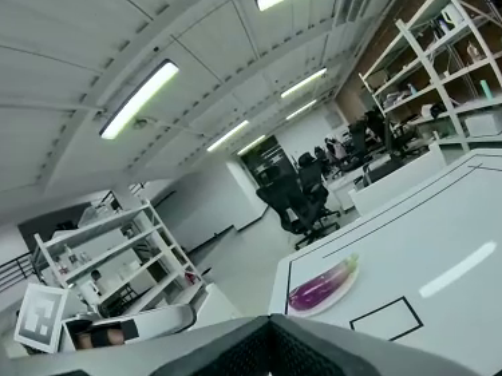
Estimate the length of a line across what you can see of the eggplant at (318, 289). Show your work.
Real size ≈ 15.6 cm
Opposite edges: (291, 306), (357, 267)
Size in the image = √((357 - 291)² + (306 - 267)²) = 77 px
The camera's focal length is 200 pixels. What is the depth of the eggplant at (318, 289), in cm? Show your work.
Depth = focal length × real size / size in the image = 200 × 15.6 / 77 = 40.5 cm
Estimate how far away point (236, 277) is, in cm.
323.6
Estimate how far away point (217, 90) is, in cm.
319.5
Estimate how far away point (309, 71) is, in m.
4.477
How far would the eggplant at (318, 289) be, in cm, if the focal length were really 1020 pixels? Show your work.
Depth = focal length × real size / size in the image = 1020 × 15.6 / 77 = 206.6 cm
